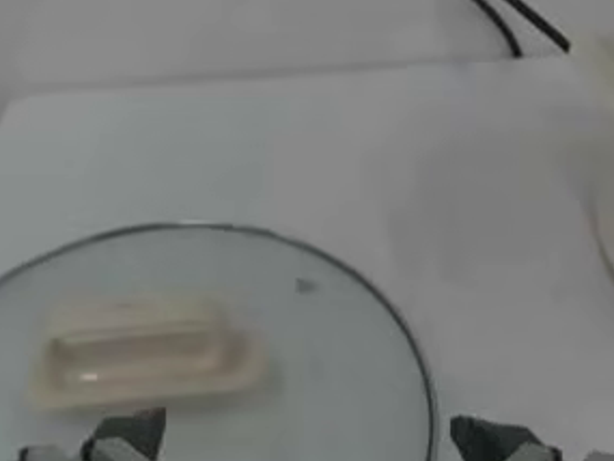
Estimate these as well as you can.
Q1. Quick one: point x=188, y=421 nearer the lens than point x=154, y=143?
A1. yes

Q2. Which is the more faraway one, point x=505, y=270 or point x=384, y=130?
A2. point x=384, y=130

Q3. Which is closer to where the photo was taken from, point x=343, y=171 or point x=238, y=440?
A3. point x=238, y=440

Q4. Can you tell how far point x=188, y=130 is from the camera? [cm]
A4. 56.4 cm

